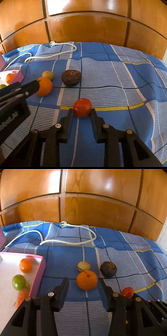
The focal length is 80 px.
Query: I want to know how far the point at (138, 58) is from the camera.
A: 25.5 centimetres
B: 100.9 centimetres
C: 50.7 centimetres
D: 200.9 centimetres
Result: A
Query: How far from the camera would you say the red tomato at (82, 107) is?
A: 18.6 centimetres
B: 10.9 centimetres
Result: B
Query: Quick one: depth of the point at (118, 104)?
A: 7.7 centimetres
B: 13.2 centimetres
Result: B
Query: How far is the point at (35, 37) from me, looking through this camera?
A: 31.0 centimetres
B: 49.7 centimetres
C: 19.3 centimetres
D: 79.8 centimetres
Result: A
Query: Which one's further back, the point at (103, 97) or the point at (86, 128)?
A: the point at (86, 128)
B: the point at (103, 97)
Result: B
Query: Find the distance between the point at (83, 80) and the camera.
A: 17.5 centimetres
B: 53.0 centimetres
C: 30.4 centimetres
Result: A
